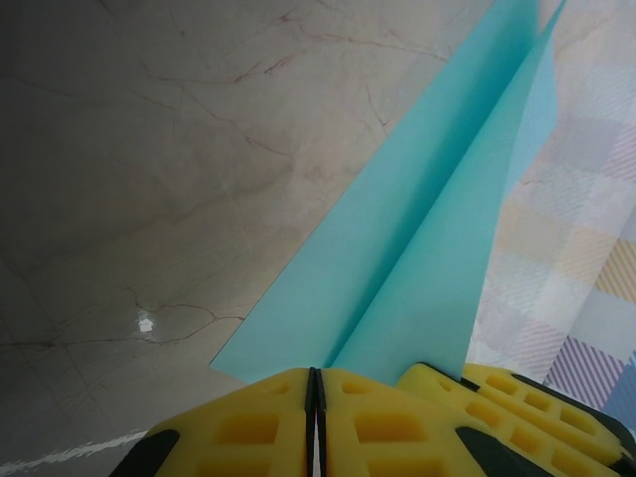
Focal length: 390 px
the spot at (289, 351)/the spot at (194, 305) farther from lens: the spot at (289, 351)
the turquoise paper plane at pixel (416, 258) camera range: 15.3 cm
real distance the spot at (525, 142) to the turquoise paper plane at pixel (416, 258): 10.9 cm
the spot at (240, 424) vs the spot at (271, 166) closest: the spot at (240, 424)
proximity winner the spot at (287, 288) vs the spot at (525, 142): the spot at (287, 288)
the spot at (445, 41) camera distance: 13.2 cm
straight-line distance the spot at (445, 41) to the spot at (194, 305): 11.8 cm
